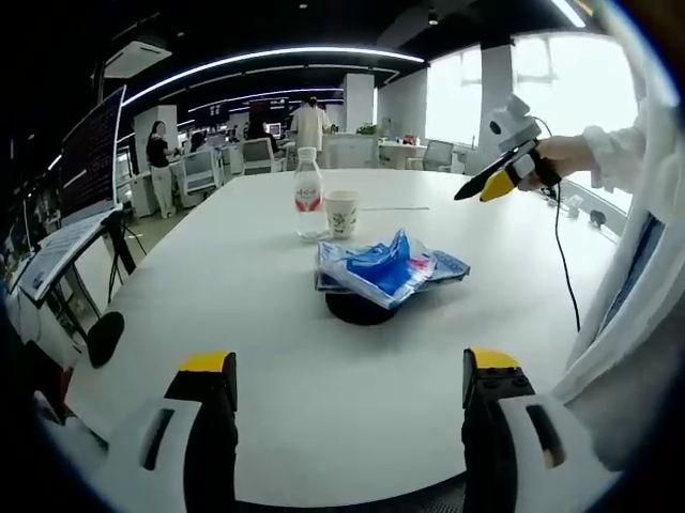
I want to know how far pixel (396, 310) is from the camera. Tell me briefly. The distance from the camera to pixel (396, 310) is 11 inches.
Along the viewing direction, how far away is pixel (295, 97)? Tell me briefly. Seen from the camera, pixel (295, 97) lies at a depth of 195 inches.
Guess how far pixel (264, 412) is from the lens. Tell me briefly. In this image, the depth of pixel (264, 412) is roughly 6 inches.
